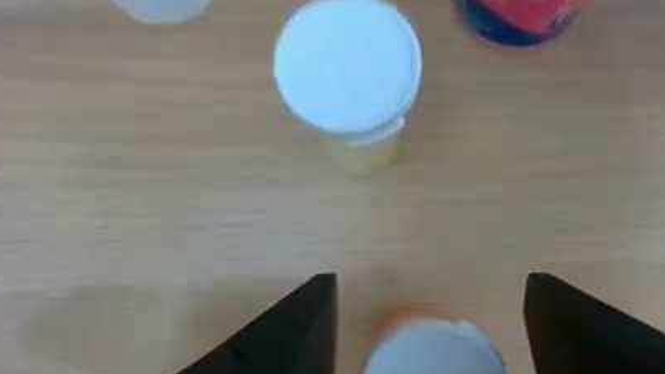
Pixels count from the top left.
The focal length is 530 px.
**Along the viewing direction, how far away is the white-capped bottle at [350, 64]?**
0.097 metres

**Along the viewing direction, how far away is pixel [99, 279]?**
0.156 metres

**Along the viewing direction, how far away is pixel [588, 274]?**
0.144 metres

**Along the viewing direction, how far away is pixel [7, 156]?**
0.165 metres

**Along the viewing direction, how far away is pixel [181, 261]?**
0.155 metres

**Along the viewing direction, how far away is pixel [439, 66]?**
0.157 metres

